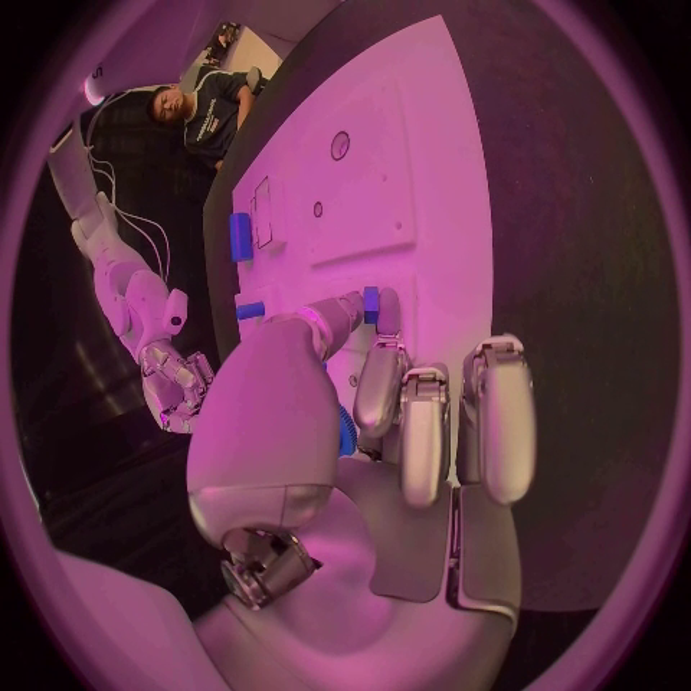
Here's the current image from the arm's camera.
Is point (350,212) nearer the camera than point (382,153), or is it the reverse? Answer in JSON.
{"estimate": "point (382,153)"}
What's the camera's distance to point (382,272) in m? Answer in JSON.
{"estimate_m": 0.145}
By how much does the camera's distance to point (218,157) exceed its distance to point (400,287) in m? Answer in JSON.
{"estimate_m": 0.718}
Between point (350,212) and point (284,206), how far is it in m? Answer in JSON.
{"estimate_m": 0.104}
